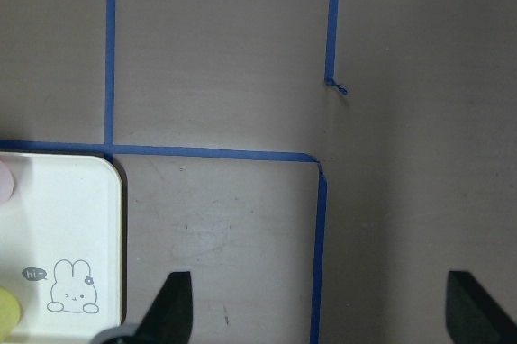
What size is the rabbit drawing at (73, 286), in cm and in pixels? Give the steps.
Actual size ≈ 5.9 cm
Edge pixels: (72, 312), (75, 262)
Apparent size = √((75 − 72)² + (312 − 262)²) = 50 px
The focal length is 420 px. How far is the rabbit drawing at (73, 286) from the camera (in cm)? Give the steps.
Distance = focal length × actual size ÷ apparent size = 420 × 5.9 ÷ 50 = 49.6 cm
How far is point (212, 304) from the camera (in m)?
0.48
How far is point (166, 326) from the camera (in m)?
0.12
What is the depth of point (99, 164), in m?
0.46
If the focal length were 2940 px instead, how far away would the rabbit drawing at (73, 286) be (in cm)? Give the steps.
Distance = focal length × actual size ÷ apparent size = 2940 × 5.9 ÷ 50 = 346.9 cm
